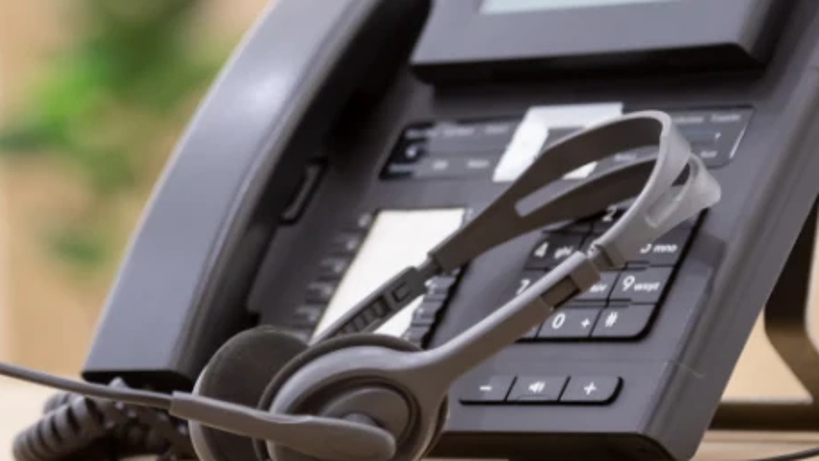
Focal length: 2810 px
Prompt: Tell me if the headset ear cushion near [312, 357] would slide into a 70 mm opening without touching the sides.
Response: Yep.

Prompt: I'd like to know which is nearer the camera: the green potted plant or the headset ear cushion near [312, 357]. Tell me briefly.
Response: Pretty sure it's the headset ear cushion.

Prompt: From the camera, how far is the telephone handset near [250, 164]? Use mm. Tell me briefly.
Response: Around 989 mm.

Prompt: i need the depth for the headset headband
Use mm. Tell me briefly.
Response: I'd estimate 885 mm.

